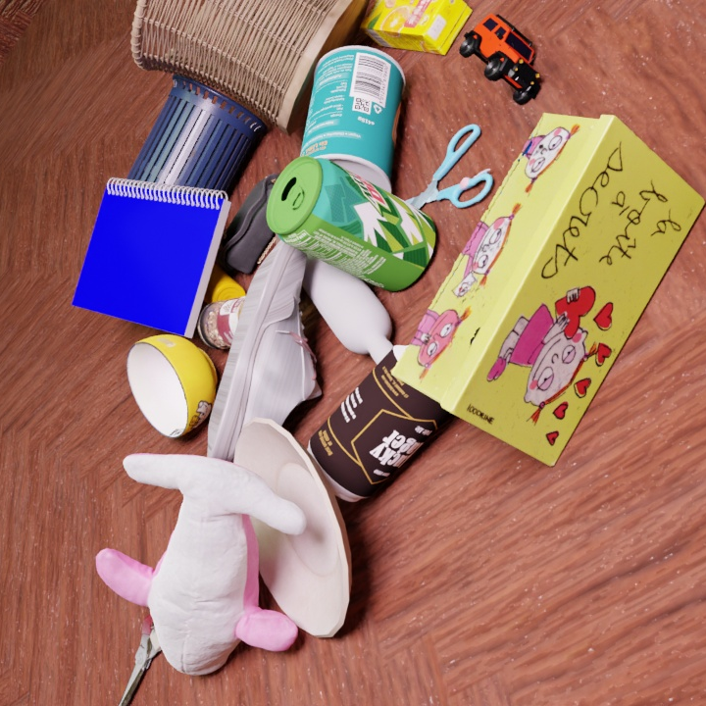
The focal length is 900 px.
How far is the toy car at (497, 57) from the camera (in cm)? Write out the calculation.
Edges: (466, 33), (537, 95)
True size ~ 8.7 cm
Size in pixels = sqrt((537 - 466)**2 + (95 - 33)**2) = 94 px
Depth = focal length * true size / size in pixels = 900 * 8.7 / 94 = 83.3 cm
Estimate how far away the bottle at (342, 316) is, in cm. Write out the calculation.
Edges: (308, 259), (383, 358)
True size ~ 11.8 cm
Size in pixels = sqrt((383 - 308)**2 + (358 - 259)**2) = 124 px
Depth = focal length * true size / size in pixels = 900 * 11.8 / 124 = 85.6 cm
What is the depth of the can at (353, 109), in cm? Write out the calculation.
Edges: (373, 48), (354, 172)
True size ~ 13.1 cm
Size in pixels = sqrt((373 - 354)**2 + (172 - 48)**2) = 125 px
Depth = focal length * true size / size in pixels = 900 * 13.1 / 125 = 94.3 cm
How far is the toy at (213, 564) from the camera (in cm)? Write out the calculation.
Edges: (200, 455), (200, 675)
True size ~ 19.3 cm
Size in pixels = 675 - 455 = 220 px
Depth = focal length * true size / size in pixels = 900 * 19.3 / 220 = 79.0 cm
